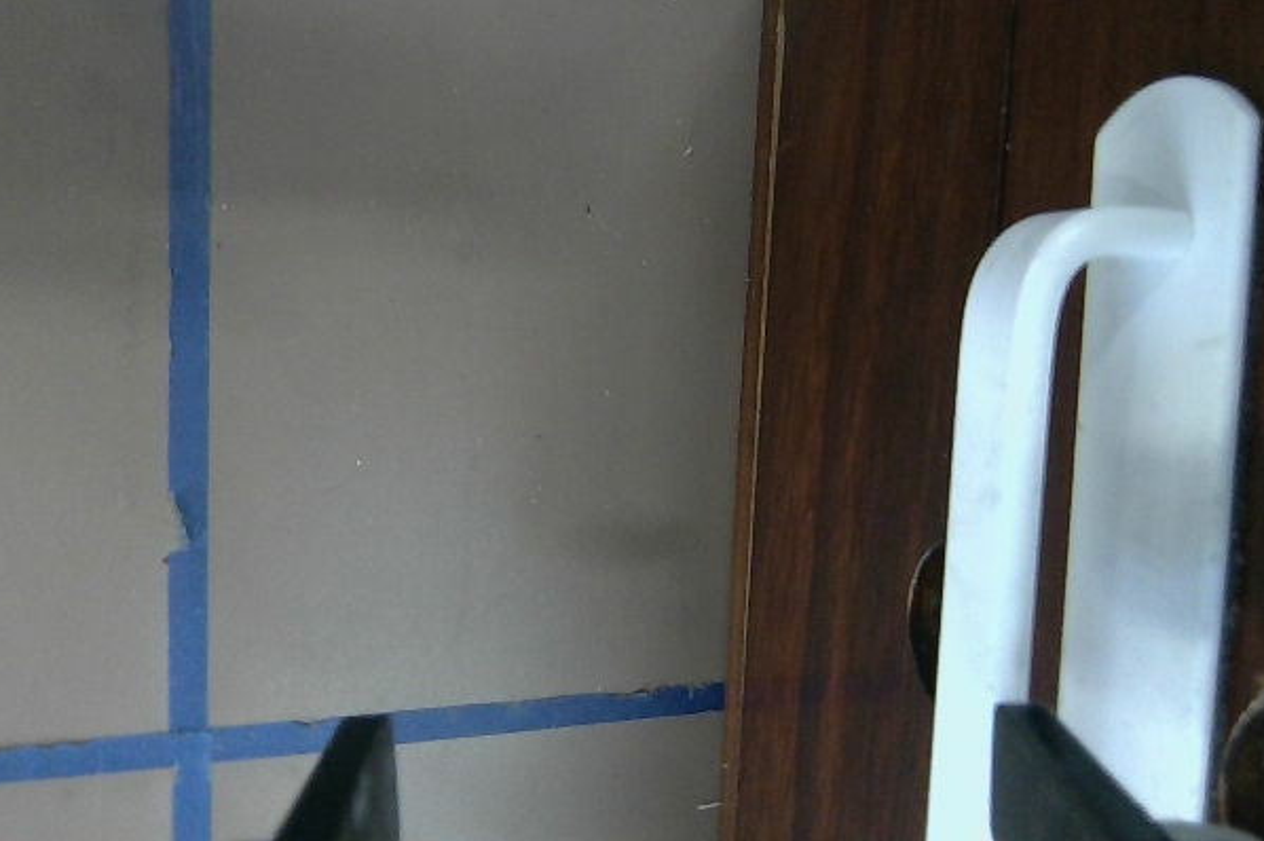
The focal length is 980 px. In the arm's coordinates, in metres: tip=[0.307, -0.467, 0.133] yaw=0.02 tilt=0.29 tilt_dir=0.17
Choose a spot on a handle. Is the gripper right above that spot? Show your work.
Handle: pixel (1165, 231)
Spot straight below the gripper: (523, 545)
Gap right in the image ≈ 0.066 m
Gap up in the image ≈ 0.079 m
Image right, in the arm's axes = (cos(yaw), sin(yaw)) = (cos(0.02), sin(0.02)) = (1.000, 0.020)
Image up, in the arm's axes = (-sin(yaw), cos(yaw)) = (-0.020, 1.000)
Move = gap right × image right + gap up × image up = 0.066 × (1.000, 0.020) + 0.079 × (-0.020, 1.000) = (0.064, 0.080) m
Goal = tip + move = (0.307, -0.467) + (0.064, 0.080) = (0.371, -0.387) m
Length of the move = √(0.064² + 0.080²) = 0.102 m
Lined up (within 0.02 m)? 0.102 ≥ 0.02, so no
